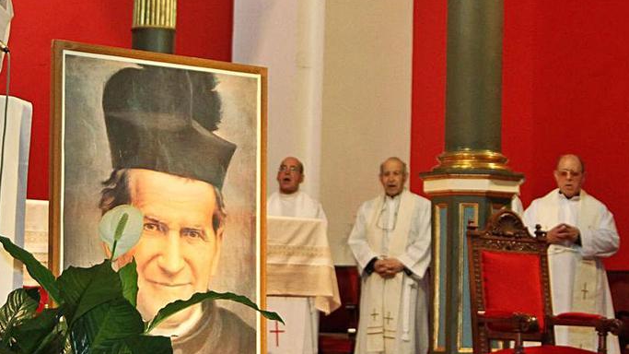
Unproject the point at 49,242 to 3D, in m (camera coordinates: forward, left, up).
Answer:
(3.94, 0.76, -0.19)

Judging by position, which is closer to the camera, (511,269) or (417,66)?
(511,269)

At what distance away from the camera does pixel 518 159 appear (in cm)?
983

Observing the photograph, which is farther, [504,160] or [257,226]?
[504,160]

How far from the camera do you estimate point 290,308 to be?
8.50m

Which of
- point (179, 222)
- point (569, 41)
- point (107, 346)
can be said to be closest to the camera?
point (107, 346)

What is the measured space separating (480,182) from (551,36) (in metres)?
3.16

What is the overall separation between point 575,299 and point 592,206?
2.19ft

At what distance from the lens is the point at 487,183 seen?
6.91 m

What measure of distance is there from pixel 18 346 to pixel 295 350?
597cm

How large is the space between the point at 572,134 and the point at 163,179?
231 inches

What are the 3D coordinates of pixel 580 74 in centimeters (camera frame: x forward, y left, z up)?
(968, -185, 72)

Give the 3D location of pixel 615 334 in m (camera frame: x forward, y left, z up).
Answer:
(6.42, -1.38, -0.72)

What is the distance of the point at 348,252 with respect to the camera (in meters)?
9.95

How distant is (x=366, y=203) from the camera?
30.5 ft

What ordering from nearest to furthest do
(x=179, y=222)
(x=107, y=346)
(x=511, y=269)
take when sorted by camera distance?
(x=107, y=346) < (x=179, y=222) < (x=511, y=269)

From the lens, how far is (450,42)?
7163 millimetres

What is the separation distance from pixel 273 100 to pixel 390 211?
1.55 m

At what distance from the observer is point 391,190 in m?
9.21

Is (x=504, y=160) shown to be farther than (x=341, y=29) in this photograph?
No

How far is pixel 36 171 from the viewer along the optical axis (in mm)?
9123

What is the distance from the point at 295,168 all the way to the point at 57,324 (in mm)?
6784

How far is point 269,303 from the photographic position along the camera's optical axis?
8.50 metres
